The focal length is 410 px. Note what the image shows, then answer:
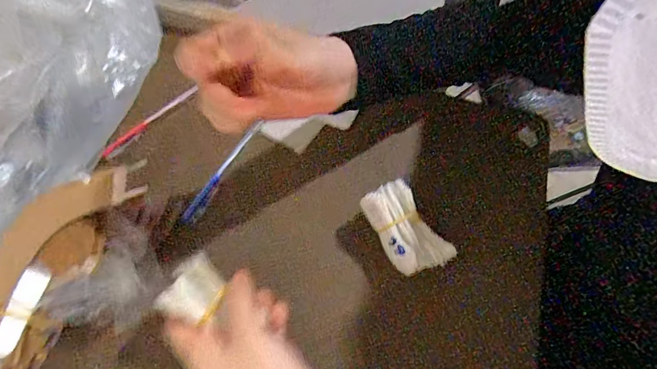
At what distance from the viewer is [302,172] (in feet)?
1.285

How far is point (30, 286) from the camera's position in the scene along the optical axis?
10.64 inches

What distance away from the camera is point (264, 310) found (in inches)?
11.59

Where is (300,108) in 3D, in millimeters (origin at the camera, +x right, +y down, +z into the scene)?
(-21, -57, 301)

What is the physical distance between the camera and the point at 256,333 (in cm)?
28.0

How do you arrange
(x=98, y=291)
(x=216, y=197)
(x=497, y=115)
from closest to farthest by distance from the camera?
(x=98, y=291)
(x=216, y=197)
(x=497, y=115)

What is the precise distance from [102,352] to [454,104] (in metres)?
0.385

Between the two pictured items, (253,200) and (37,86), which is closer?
(37,86)

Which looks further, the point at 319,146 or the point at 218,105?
the point at 319,146

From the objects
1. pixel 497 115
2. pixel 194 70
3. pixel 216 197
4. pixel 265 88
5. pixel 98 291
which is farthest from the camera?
pixel 497 115

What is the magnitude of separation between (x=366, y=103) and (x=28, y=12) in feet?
0.931

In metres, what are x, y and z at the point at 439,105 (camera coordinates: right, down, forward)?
(0.115, -0.082, 0.420)

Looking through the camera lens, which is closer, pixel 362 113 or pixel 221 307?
pixel 221 307

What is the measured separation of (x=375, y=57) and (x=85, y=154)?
0.282 meters

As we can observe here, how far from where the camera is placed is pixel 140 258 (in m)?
0.320

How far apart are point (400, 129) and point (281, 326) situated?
0.232m

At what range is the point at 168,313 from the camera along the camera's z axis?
0.284 metres

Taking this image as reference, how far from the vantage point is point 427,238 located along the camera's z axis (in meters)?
0.328

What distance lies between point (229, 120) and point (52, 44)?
0.160 metres

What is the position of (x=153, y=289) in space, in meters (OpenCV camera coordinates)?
(-0.140, 0.084, 0.325)

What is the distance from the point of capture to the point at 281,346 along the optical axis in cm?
27.7

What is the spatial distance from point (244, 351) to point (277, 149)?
194mm

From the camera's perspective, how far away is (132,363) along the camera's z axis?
12.29 inches
